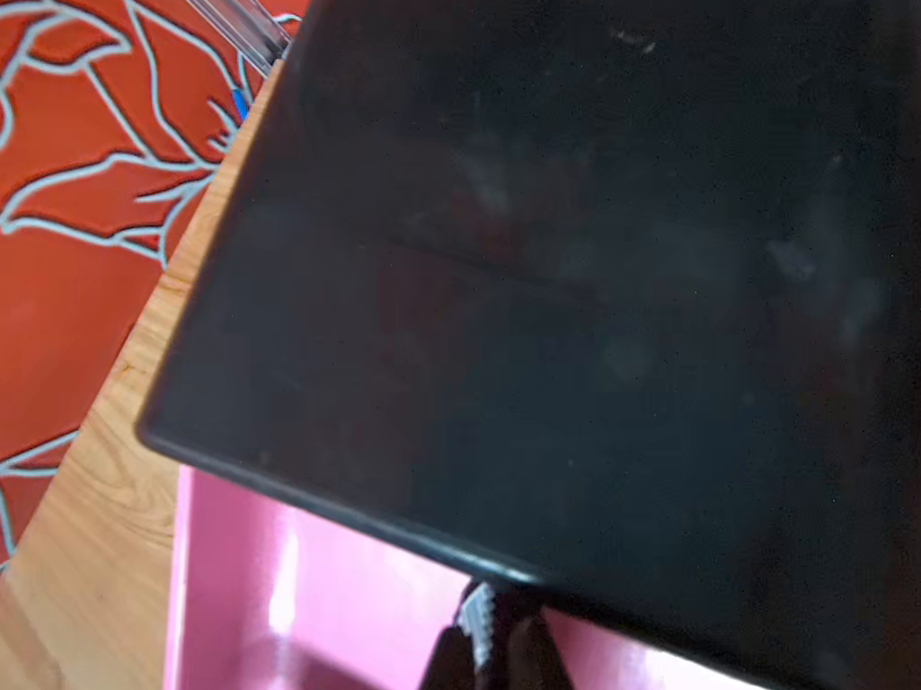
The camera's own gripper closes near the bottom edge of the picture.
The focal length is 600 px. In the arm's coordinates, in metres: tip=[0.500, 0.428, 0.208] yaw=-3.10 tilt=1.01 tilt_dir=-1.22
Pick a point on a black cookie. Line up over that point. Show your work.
Black cookie: at (484, 611)
Spot straight below the gripper: (495, 658)
Offset right in the picture: about -0.003 m
Offset up in the picture: about 0.007 m
Picture right, in the arm's axes = (cos(yaw), sin(yaw)) = (cos(-3.10), sin(-3.10)) = (-0.999, -0.042)
Picture up, in the arm's axes = (-sin(yaw), cos(yaw)) = (0.042, -0.999)
Move = offset right * picture right + offset up * picture up = -0.003 * (-0.999, -0.042) + 0.007 * (0.042, -0.999) = (0.003, -0.007) m
Goal = tip + move = (0.500, 0.428) + (0.003, -0.007) = (0.503, 0.421) m
Length of the move = sqrt(0.003^2 + (-0.007)^2) = 0.008 m
Lined up to begin with (within 0.02 m)? 0.008 < 0.02, so yes
